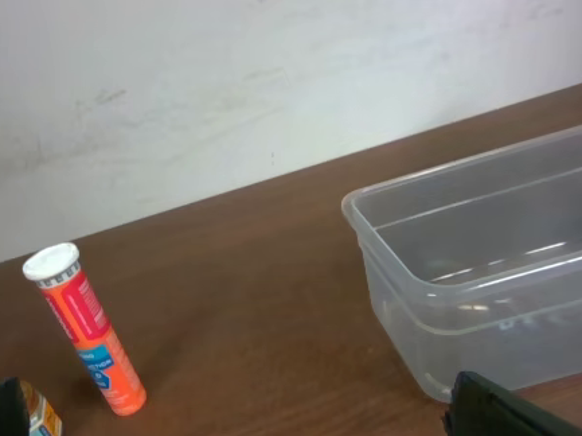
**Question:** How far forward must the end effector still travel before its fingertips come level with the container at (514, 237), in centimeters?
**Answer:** ~24 cm

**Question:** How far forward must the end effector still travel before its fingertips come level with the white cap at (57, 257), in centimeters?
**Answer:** ~16 cm

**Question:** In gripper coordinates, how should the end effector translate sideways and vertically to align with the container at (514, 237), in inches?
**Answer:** 9 in right, 3 in down

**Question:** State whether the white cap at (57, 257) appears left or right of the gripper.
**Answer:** left

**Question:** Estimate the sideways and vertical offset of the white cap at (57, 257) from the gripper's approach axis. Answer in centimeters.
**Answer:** 11 cm left, 5 cm down

